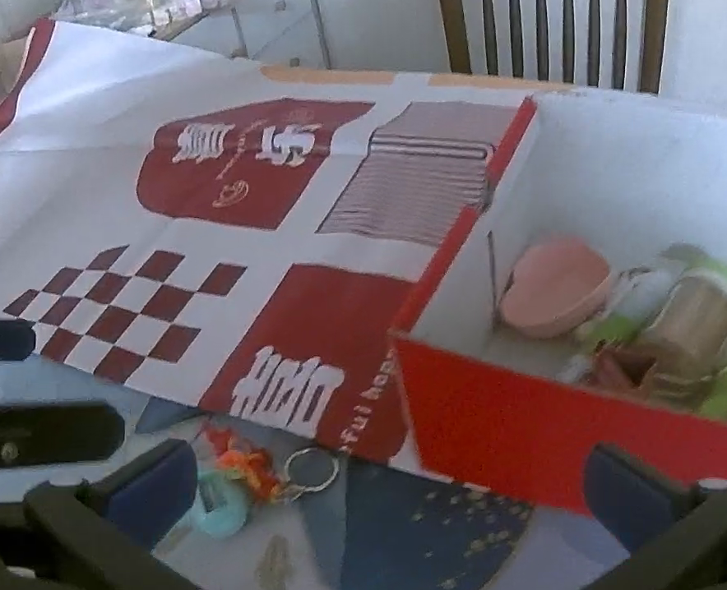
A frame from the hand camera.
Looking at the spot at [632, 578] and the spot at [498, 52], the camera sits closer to the spot at [632, 578].
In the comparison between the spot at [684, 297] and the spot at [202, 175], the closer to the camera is the spot at [684, 297].
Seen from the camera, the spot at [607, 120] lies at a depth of 0.35 metres.
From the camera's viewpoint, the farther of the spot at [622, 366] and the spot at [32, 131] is the spot at [32, 131].
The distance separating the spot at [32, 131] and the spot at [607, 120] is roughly 0.77 metres.
